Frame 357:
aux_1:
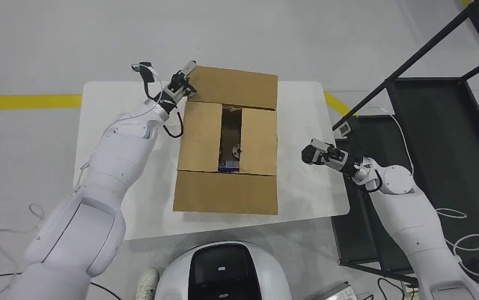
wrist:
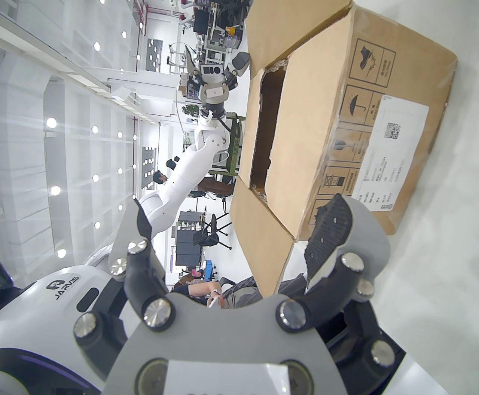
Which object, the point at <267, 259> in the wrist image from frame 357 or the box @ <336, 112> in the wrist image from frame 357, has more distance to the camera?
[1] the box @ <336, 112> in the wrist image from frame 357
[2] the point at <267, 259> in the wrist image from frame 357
2
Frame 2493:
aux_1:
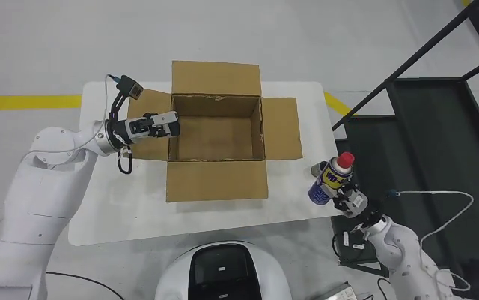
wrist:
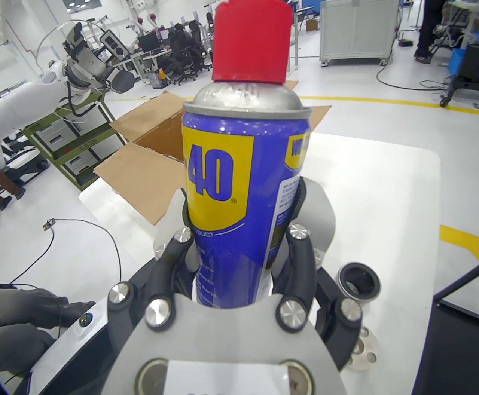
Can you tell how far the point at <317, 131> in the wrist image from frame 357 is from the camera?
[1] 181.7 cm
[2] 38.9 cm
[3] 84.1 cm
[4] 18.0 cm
4
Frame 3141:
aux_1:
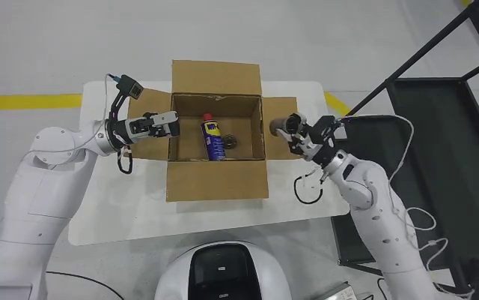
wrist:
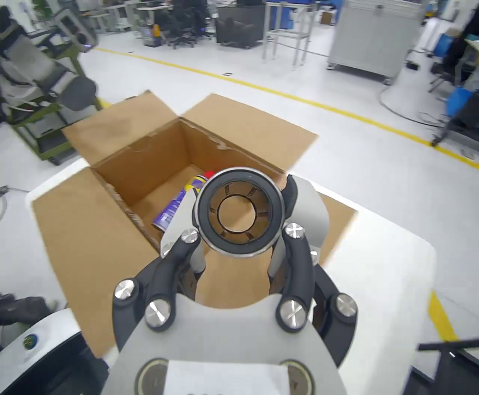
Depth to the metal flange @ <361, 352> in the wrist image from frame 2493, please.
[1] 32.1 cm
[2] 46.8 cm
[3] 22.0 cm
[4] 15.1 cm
3
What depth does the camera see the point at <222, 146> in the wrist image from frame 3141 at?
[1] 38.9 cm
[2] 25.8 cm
1
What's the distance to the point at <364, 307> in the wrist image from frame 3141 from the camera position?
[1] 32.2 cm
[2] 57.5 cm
1
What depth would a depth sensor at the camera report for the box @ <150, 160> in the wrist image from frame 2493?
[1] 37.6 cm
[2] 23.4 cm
1
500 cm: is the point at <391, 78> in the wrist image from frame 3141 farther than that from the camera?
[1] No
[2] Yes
1
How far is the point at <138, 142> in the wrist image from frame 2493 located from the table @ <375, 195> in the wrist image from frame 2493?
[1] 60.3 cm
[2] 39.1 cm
1
